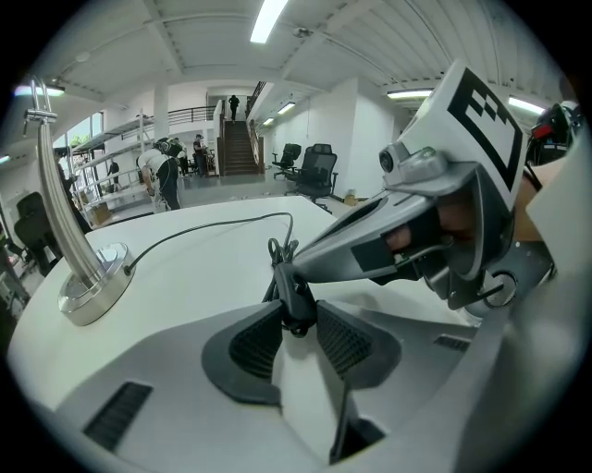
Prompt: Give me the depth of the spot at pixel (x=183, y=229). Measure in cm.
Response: 23.9 cm

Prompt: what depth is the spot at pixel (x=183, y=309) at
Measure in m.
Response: 0.110 m

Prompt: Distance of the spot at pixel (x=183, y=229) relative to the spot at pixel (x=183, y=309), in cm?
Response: 19.3 cm

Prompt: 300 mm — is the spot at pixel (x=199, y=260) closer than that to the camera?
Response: yep

